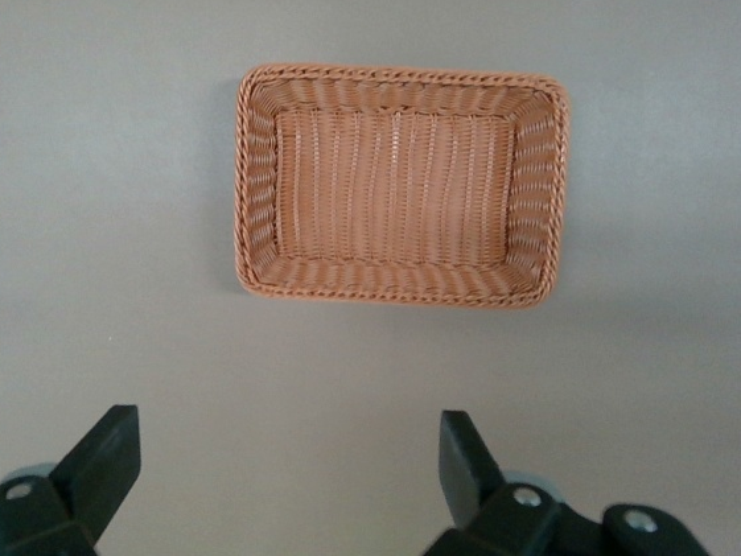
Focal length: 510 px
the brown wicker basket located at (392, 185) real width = 24.5 centimeters
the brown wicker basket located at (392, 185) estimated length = 34.5 centimeters
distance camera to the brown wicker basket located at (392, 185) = 59.5 centimeters
